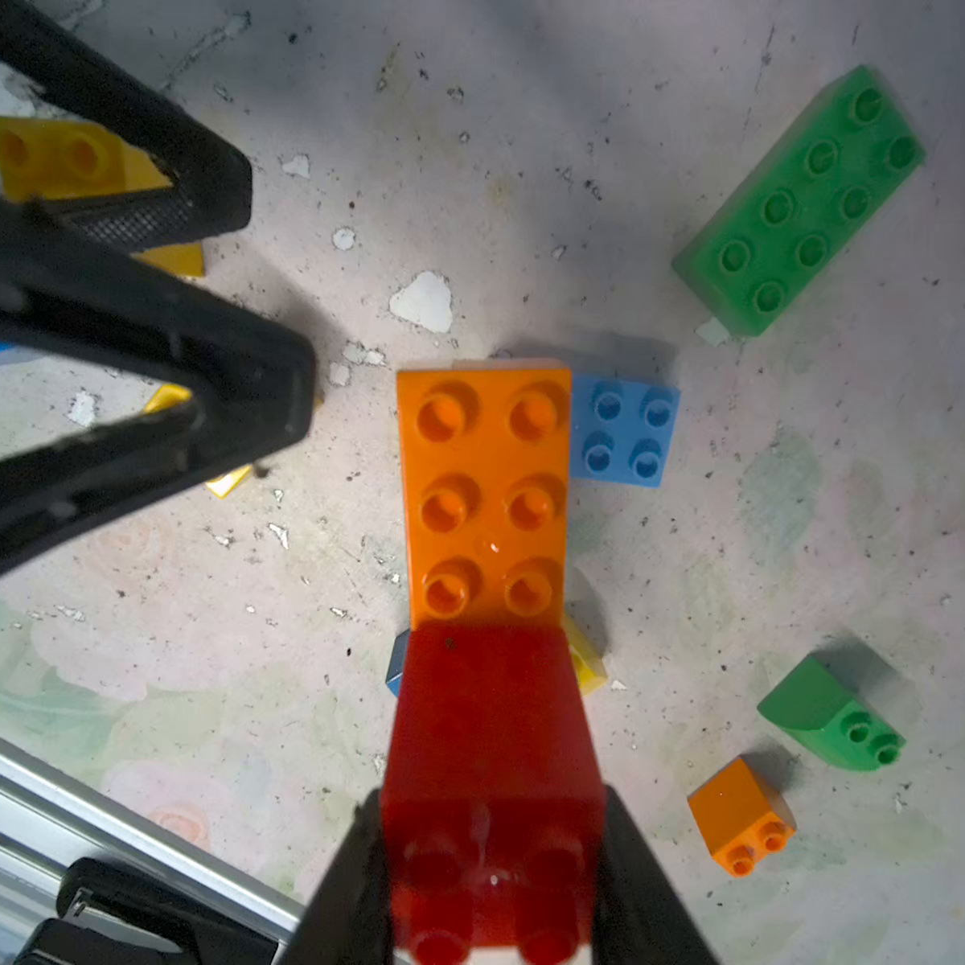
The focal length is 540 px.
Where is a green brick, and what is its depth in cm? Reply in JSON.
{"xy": [849, 149], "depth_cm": 15.2}
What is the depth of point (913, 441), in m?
0.201
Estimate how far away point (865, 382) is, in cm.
19.4
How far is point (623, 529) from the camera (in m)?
0.209
